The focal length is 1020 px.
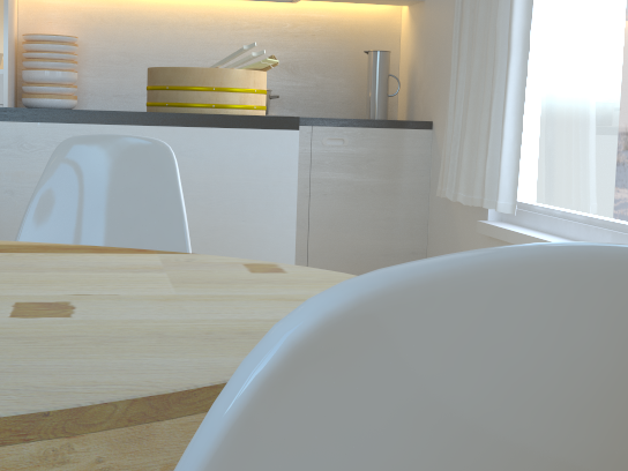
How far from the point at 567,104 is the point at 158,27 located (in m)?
2.32

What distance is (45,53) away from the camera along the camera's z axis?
484cm

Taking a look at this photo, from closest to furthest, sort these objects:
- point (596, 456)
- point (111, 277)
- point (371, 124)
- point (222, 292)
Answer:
point (596, 456) < point (222, 292) < point (111, 277) < point (371, 124)

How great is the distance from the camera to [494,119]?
3.95 metres

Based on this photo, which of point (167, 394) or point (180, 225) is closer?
point (167, 394)

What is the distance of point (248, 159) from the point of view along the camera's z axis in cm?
299

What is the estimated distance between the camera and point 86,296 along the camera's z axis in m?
1.22

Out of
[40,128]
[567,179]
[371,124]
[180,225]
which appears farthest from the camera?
[371,124]

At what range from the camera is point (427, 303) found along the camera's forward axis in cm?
37

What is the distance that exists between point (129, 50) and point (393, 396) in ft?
16.5

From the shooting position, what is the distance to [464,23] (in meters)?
4.30

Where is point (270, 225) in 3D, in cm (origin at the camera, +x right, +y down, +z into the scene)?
(-13, -3, 302)

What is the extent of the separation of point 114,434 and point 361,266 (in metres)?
4.20

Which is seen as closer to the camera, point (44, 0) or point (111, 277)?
point (111, 277)

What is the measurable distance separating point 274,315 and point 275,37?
4358mm

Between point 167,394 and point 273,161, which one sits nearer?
point 167,394

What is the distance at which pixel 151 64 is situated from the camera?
5.23m

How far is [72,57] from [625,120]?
2730mm

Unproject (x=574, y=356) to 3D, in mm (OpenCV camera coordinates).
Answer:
(108, 50, 429)

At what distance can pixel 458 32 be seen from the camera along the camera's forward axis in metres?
4.46

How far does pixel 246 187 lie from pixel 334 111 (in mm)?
2542

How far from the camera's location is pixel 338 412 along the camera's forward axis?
1.18 feet

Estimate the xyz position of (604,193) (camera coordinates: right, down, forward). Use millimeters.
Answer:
(990, -145, 3512)
